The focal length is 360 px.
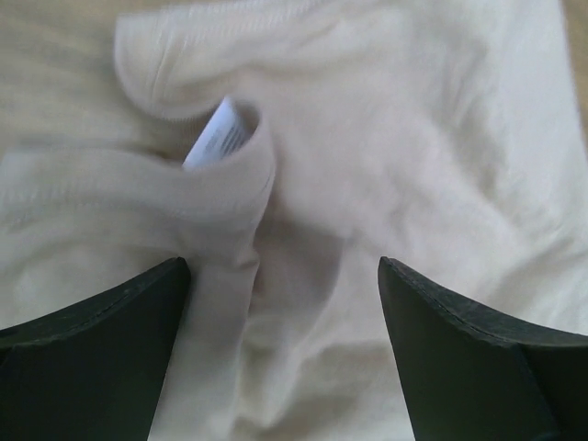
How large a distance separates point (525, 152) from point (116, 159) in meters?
0.193

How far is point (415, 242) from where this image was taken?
179 mm

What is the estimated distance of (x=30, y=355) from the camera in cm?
6.3

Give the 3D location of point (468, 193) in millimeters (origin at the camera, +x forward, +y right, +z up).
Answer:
(181, 87, 16)

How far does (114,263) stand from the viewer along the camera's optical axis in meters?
0.143

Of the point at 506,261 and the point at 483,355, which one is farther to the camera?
the point at 506,261

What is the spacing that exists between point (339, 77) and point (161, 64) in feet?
0.227

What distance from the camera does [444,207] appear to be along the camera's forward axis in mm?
178

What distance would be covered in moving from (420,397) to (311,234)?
7.9 centimetres

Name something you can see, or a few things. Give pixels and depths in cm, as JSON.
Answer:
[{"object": "white label", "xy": [218, 140], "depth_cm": 13.8}]

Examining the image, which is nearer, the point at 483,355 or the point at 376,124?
the point at 483,355

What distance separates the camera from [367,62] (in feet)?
0.490

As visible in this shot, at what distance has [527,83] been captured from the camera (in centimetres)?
17.5

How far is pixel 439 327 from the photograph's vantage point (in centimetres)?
8.9

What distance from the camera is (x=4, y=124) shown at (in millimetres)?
119

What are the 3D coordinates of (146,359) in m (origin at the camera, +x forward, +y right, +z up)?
(0.110, -0.046, -0.041)

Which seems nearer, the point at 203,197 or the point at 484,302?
the point at 203,197

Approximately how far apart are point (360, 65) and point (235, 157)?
6.5 cm
